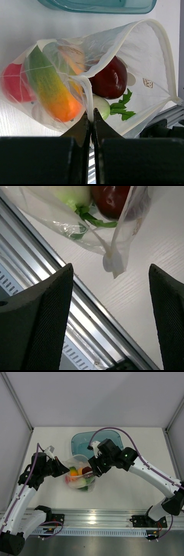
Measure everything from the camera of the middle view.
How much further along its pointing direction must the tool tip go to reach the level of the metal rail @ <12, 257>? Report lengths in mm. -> approx. 172 mm
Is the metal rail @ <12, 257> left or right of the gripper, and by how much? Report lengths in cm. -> 21.4 cm to the left
